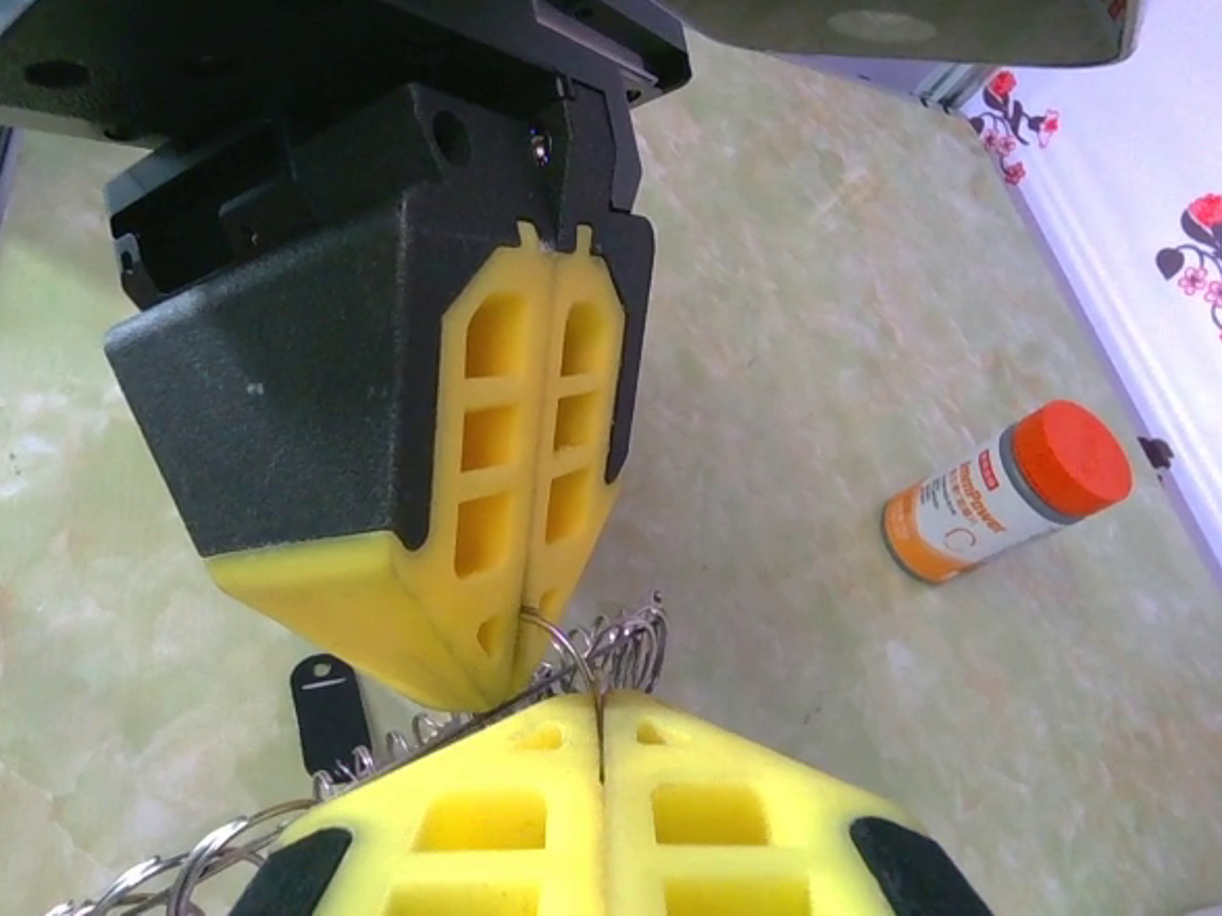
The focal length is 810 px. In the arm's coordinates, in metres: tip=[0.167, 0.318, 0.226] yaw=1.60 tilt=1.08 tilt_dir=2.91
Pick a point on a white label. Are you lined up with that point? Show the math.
White label: at (975, 515)
Where the gripper would land if lowered straight down: (313, 880)
Offset right in the image ≈ 0.271 m
Offset up in the image ≈ 0.151 m
Image right, in the arm's axes = (cos(yaw), sin(yaw)) = (cos(1.60), sin(1.60)) = (-0.029, 1.000)
Image up, in the arm's axes = (-sin(yaw), cos(yaw)) = (-1.000, -0.029)
Move = offset right × image right + offset up × image up = 0.271 × (-0.029, 1.000) + 0.151 × (-1.000, -0.029) = (-0.159, 0.267) m
Goal = tip + move = (0.167, 0.318) + (-0.159, 0.267) = (0.008, 0.585) m
Distance to move = √((-0.159)² + 0.267²) = 0.311 m
Lined up (within 0.02 m)? 0.311 ≥ 0.02, so no
